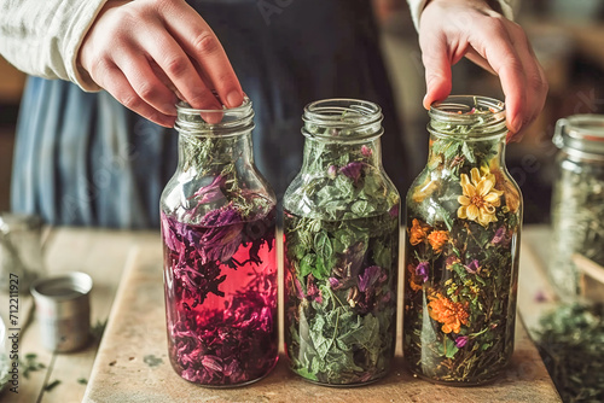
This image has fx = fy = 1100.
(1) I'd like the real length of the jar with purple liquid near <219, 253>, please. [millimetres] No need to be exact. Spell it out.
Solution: one hundred eighty-three millimetres
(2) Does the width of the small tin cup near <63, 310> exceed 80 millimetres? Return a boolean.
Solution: false
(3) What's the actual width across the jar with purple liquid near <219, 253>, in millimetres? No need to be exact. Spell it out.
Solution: seventy-two millimetres
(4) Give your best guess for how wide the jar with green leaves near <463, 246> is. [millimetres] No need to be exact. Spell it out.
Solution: seventy-three millimetres
